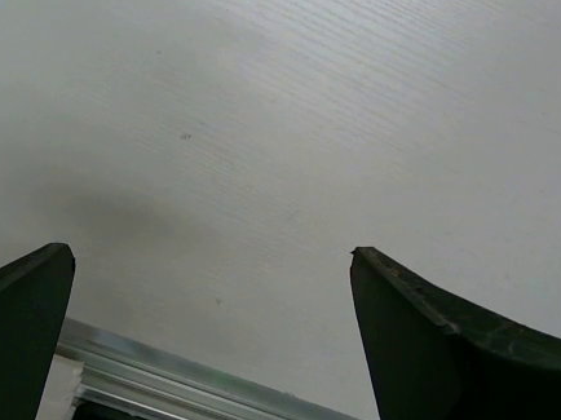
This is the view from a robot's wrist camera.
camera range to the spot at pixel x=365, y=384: 35 centimeters
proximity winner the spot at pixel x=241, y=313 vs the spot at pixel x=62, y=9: the spot at pixel x=62, y=9
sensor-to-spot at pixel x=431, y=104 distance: 30 centimeters
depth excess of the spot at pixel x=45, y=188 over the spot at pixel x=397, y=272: 16 centimeters
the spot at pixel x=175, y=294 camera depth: 31 centimeters
